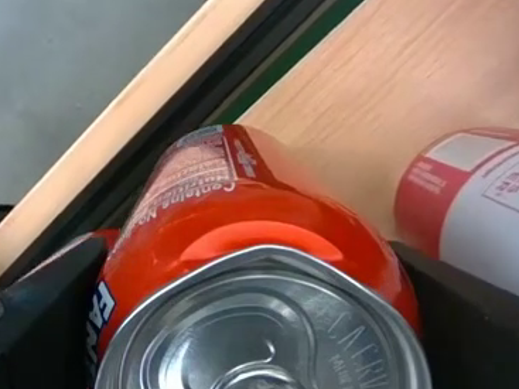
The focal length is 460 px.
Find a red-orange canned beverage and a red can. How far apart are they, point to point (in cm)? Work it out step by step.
Red-orange canned beverage: pixel (251, 335), depth ≈ 7.4 cm
Red can: pixel (232, 198), depth ≈ 8.3 cm
Gap across the image ≈ 2.2 cm
Depth gap = 8.3 − 7.4 = 0.9 cm
Straight-line distance = √(gap across the image² + depth gap²) = √(2.2² + 0.9²) = 2.4 cm
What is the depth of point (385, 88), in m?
0.189
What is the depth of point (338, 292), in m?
0.072
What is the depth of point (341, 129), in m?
0.195
